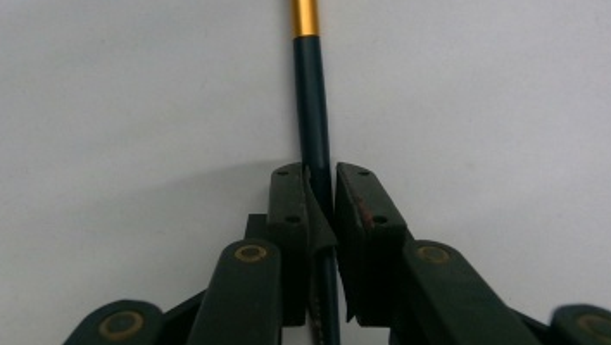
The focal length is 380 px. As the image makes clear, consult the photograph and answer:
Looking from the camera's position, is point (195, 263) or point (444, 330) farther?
point (195, 263)

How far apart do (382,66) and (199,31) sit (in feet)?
0.17

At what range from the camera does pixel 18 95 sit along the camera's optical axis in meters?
0.10

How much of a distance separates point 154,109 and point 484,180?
0.10m

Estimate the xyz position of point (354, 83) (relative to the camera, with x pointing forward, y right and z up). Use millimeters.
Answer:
(109, 14, 25)

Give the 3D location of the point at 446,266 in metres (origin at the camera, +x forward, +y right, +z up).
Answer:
(0.067, 0.025, -0.017)

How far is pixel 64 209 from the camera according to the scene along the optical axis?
0.330 ft

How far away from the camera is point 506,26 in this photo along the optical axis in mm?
113

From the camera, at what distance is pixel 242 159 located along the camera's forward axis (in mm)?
106

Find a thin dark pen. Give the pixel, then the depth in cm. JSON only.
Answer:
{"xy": [313, 100], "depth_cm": 9.9}

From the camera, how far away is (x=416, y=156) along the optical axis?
0.367ft

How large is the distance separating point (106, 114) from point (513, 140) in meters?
0.12

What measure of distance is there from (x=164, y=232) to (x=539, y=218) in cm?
11.2

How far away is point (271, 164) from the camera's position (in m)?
0.11

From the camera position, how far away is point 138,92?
0.10m

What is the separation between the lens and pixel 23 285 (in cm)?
10.0
